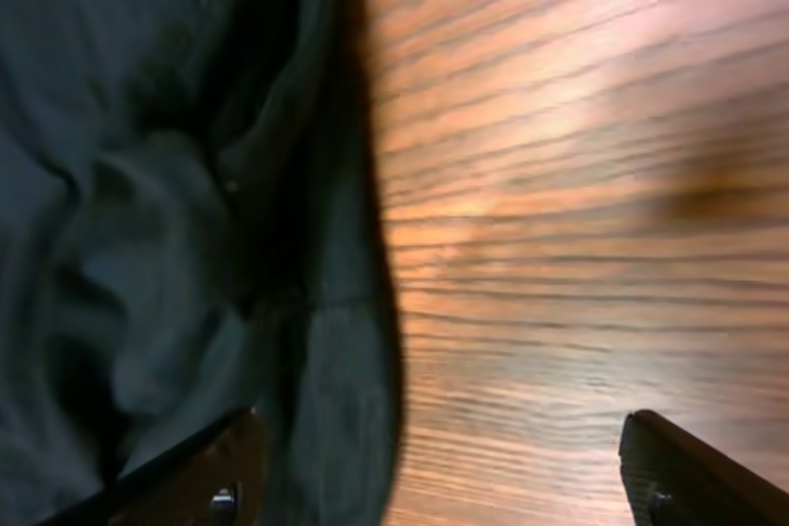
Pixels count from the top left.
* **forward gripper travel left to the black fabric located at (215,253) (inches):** 3.5
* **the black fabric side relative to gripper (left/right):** left
